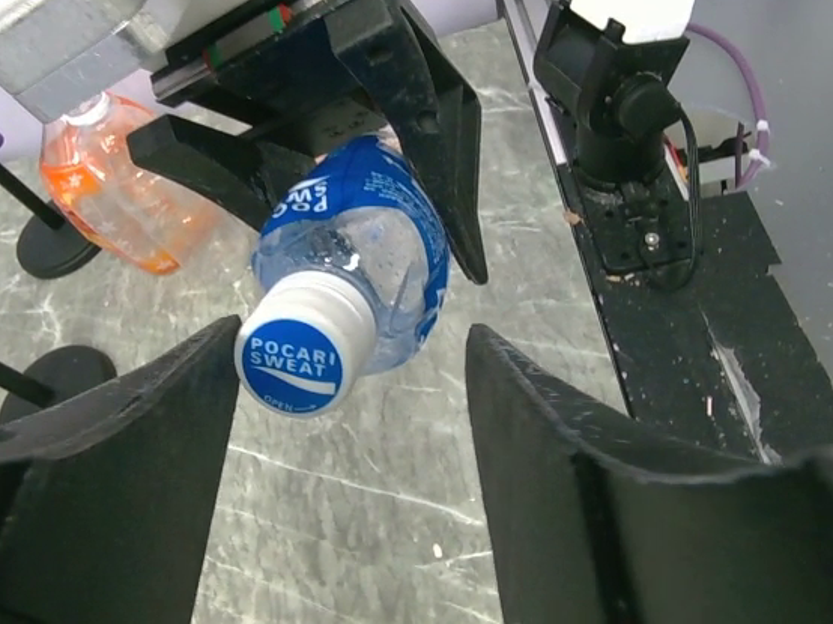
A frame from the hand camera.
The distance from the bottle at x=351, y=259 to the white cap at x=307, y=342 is 4 centimeters.
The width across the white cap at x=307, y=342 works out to 3 centimeters.
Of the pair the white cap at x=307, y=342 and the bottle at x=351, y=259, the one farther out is the bottle.
